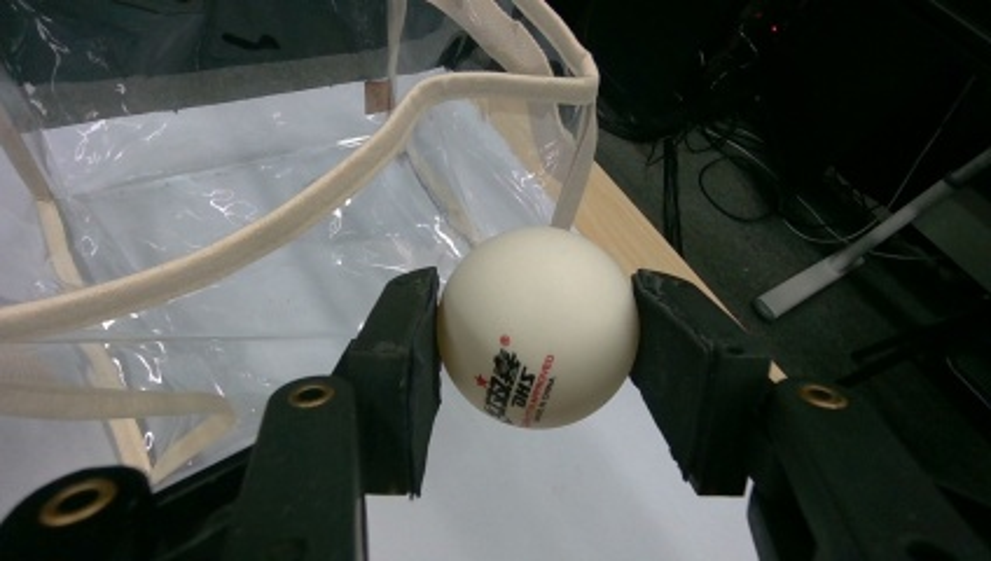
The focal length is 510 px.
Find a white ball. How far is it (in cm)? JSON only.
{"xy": [538, 323], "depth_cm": 7.3}
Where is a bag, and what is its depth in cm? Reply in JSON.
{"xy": [269, 155], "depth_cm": 38.9}
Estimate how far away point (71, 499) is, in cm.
5.3
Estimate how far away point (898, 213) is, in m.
1.30
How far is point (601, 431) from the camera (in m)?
0.33
